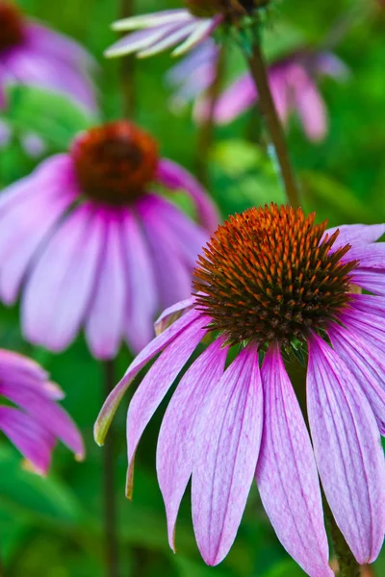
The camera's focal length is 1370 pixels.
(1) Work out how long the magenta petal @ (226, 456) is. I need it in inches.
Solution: 1.7
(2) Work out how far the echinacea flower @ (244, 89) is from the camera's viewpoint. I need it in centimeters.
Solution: 57.1
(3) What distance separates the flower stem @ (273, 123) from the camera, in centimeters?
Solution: 34.4
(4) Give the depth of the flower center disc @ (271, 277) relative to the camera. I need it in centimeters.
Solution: 30.3
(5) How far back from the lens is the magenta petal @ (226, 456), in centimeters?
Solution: 26.8
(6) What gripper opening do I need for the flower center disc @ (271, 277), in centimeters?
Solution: 3.1
